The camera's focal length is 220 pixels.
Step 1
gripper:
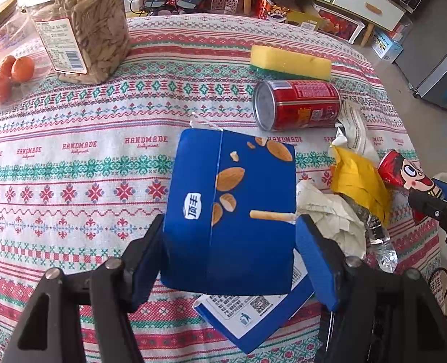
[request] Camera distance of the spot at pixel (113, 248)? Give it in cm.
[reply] 15.6 centimetres.
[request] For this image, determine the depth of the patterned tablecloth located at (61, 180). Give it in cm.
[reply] 16.7 centimetres.
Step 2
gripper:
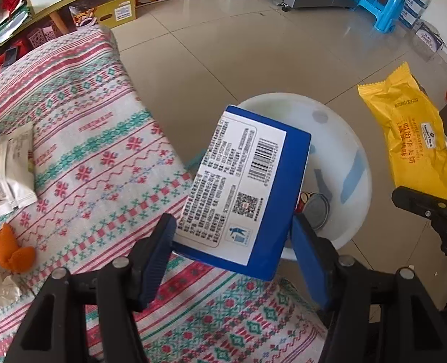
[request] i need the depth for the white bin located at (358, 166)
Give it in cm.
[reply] 23.3 centimetres.
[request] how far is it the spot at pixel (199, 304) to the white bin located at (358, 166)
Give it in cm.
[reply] 22.7 centimetres.
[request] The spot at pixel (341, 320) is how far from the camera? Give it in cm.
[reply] 4.9 centimetres.
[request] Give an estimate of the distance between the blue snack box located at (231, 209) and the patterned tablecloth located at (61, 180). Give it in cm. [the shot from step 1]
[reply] 16.4 centimetres.
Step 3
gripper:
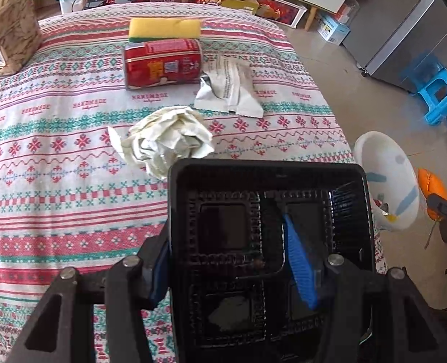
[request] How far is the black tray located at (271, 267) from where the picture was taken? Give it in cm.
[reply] 11.7 centimetres.
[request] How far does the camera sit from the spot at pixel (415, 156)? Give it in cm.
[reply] 91.4 centimetres.
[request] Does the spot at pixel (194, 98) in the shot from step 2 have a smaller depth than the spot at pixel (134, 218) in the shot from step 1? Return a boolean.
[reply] False
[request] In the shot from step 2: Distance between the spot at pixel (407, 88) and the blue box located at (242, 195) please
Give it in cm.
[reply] 15.7 centimetres.
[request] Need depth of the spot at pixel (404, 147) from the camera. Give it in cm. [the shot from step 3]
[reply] 90.6 centimetres.
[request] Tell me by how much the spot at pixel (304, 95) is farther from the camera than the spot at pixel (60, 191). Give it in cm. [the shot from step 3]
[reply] 13.7 centimetres.
